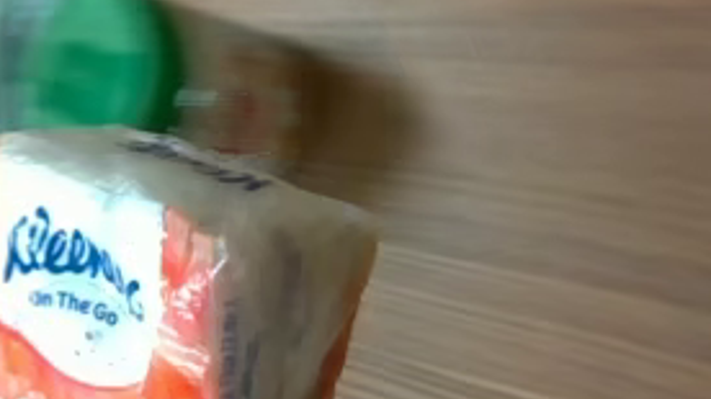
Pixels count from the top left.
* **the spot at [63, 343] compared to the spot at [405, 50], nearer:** spot at [63, 343]
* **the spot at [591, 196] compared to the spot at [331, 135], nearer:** spot at [591, 196]
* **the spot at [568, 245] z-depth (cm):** 26.4
